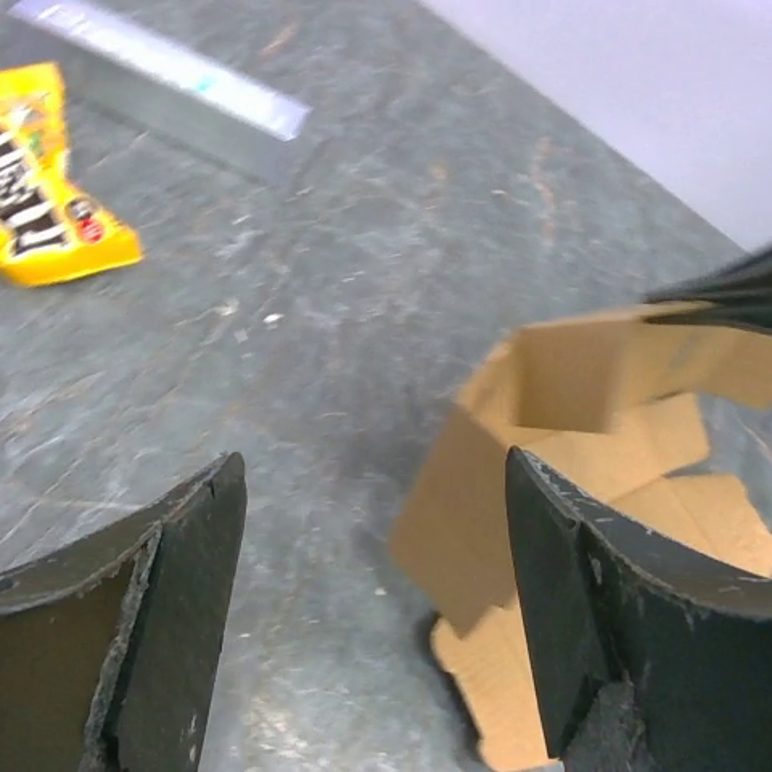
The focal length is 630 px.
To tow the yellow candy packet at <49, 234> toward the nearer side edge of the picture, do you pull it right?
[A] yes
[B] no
B
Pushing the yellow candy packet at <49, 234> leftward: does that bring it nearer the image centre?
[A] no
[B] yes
A
